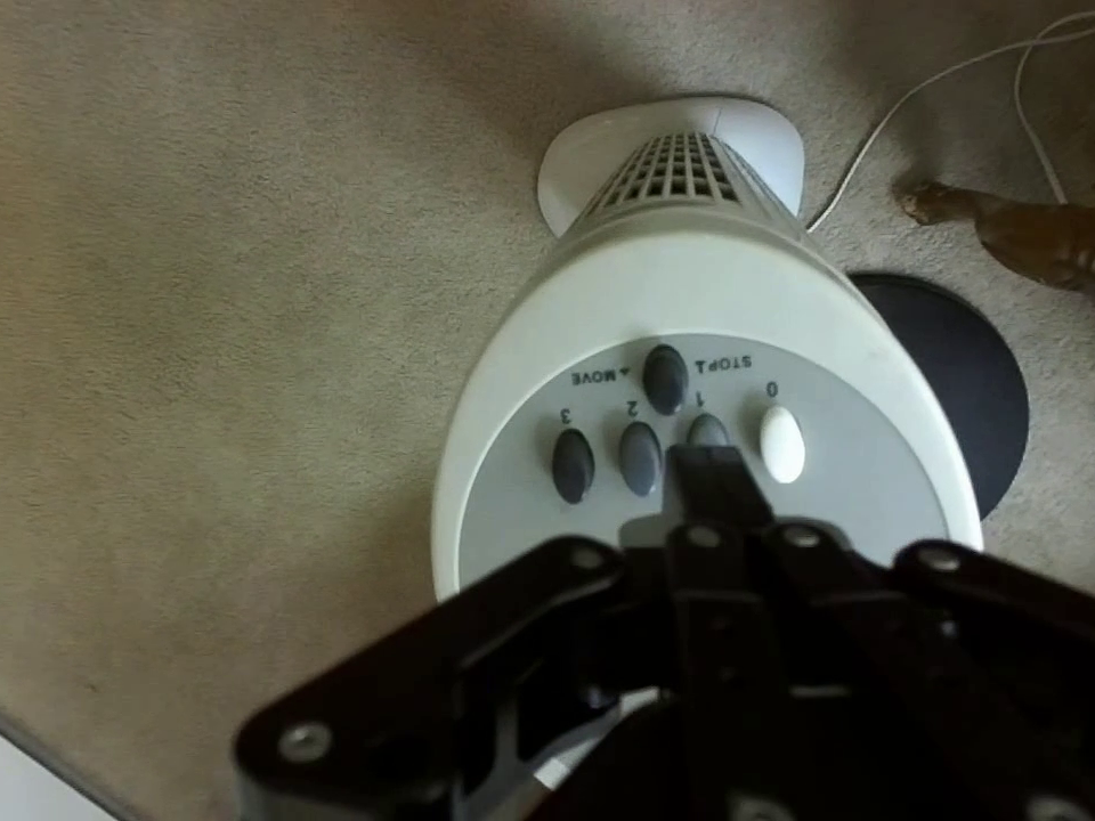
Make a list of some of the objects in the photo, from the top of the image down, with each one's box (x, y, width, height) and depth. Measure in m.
1. white tower fan: [432, 98, 550, 501], 0.209 m
2. black round disc: [850, 273, 179, 245], 0.906 m

